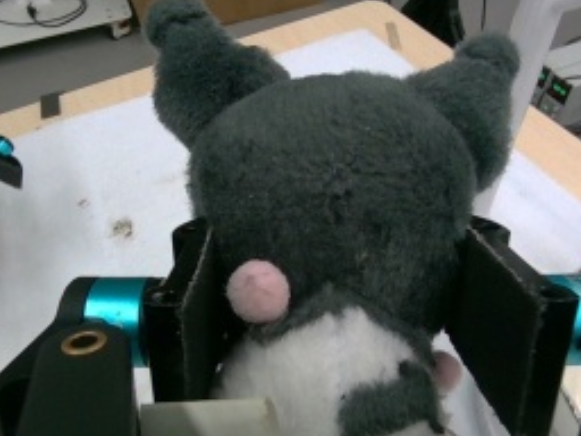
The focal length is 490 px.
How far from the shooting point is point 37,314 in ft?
1.145

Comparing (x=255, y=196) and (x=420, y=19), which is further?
(x=420, y=19)

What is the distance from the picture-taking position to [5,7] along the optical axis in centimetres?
190.4

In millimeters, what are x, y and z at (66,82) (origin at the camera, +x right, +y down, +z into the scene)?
(-765, -462, 1682)

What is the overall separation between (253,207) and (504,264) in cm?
4.3

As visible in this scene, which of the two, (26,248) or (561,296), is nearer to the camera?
(561,296)

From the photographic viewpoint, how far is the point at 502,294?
0.267 feet

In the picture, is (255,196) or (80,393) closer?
(80,393)

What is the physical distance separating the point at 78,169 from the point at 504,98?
0.423 meters

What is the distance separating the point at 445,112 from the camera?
100mm

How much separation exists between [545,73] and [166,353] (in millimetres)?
1525

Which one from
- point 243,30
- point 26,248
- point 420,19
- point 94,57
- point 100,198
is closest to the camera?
point 26,248

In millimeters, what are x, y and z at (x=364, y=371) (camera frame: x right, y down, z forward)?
(12, 24, 76)

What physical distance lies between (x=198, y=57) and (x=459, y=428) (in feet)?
0.862

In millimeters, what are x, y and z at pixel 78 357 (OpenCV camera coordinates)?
(-27, 18, 63)

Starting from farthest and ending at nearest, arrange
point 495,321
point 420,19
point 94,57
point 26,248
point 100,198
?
point 94,57 → point 420,19 → point 100,198 → point 26,248 → point 495,321

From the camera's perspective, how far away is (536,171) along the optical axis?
16.18 inches

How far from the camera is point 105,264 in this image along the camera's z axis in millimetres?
375

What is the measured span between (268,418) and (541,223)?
0.367 meters

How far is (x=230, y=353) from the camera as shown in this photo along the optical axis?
0.292 feet

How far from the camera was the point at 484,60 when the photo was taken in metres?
0.110

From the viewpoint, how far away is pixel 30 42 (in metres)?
1.885

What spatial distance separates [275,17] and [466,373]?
1.887 meters
